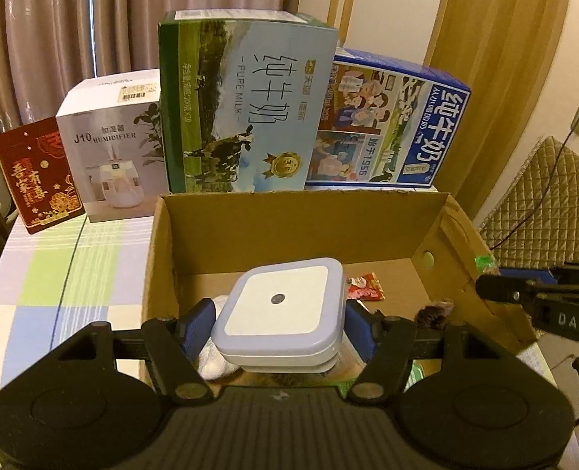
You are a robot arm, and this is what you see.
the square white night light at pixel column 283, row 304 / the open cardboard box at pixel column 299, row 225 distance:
7.6 inches
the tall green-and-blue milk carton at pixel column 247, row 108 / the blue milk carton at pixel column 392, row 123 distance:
9.8 inches
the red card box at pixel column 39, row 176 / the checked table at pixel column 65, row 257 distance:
4.8 inches
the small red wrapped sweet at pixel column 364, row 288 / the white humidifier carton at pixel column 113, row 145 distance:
14.3 inches
